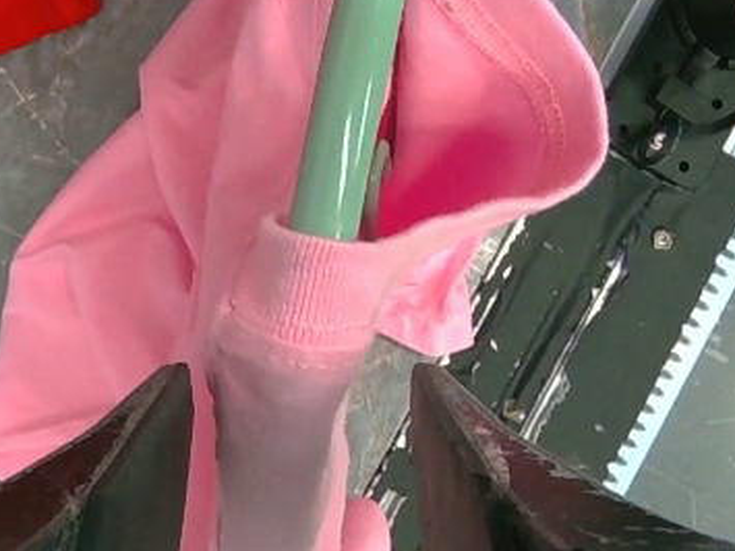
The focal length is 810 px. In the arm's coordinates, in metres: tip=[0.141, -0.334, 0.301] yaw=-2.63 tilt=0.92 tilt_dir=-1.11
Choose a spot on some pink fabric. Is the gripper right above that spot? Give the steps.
Pink fabric: pixel (162, 259)
Where the gripper would land: (297, 372)
Offset right in the image ≈ -0.055 m
Offset up in the image ≈ 0.034 m
Image right, in the arm's axes = (cos(yaw), sin(yaw)) = (cos(-2.63), sin(-2.63)) = (-0.872, -0.490)
Image up, in the arm's axes = (-sin(yaw), cos(yaw)) = (0.490, -0.872)
Move = offset right × image right + offset up × image up = -0.055 × (-0.872, -0.490) + 0.034 × (0.490, -0.872) = (0.065, -0.003) m
New position = tip + move = (0.141, -0.334) + (0.065, -0.003) = (0.206, -0.337) m
Length of the move = √(0.065² + (-0.003)²) = 0.065 m
Lined up (within 0.02 m)? 0.065 ≥ 0.02, so no
